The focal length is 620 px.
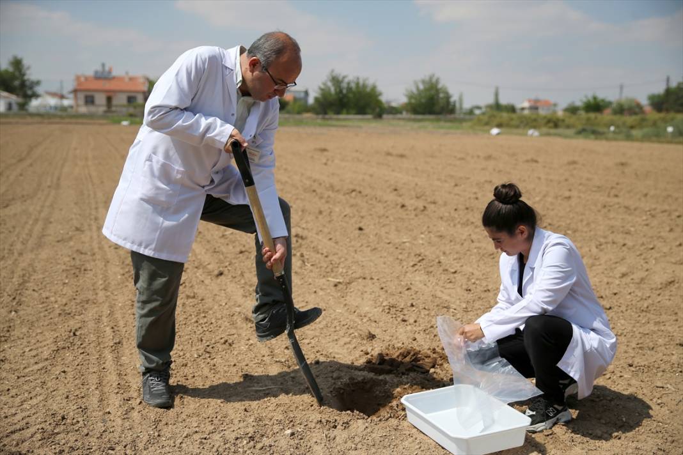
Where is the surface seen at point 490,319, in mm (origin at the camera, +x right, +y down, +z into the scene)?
(796, 495, 3322)

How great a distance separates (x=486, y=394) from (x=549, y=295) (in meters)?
0.63

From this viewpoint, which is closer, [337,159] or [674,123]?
[337,159]

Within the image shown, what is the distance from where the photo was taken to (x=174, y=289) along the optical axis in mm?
3559

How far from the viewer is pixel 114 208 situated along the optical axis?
3500 millimetres

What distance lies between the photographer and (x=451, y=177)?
1183cm

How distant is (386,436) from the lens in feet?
10.5

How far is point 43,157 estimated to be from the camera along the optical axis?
16.9 m

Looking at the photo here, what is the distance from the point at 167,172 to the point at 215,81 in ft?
1.84

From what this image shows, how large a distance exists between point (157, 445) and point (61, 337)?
1848 millimetres

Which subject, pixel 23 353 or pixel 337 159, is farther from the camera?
pixel 337 159

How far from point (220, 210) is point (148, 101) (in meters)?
0.82

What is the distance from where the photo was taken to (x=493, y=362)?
3508 mm

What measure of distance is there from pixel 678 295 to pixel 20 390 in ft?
16.9

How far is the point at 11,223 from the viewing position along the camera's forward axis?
8328 millimetres

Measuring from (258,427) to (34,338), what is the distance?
2186 millimetres

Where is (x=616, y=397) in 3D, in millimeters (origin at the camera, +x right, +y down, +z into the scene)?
(1645, 1019, 3707)

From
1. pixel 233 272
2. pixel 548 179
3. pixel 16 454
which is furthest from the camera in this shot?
pixel 548 179

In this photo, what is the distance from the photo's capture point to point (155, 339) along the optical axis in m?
3.63

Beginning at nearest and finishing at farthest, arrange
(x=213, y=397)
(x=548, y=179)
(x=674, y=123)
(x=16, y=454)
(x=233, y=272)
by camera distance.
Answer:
(x=16, y=454)
(x=213, y=397)
(x=233, y=272)
(x=548, y=179)
(x=674, y=123)

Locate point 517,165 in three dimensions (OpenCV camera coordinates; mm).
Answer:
(3757, -1330, 13227)

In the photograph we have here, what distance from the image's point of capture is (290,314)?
3.75m
